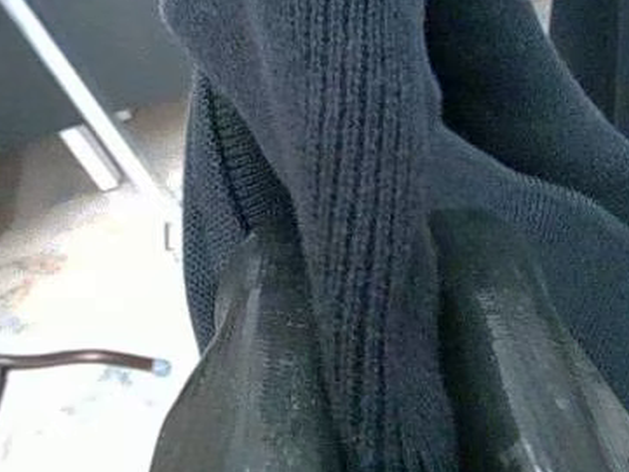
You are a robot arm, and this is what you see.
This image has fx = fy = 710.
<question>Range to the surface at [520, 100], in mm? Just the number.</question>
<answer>126</answer>
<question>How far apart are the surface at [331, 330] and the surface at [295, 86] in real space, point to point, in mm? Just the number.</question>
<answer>22</answer>
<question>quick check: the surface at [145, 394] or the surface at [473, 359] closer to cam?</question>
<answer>surface at [473, 359]</answer>
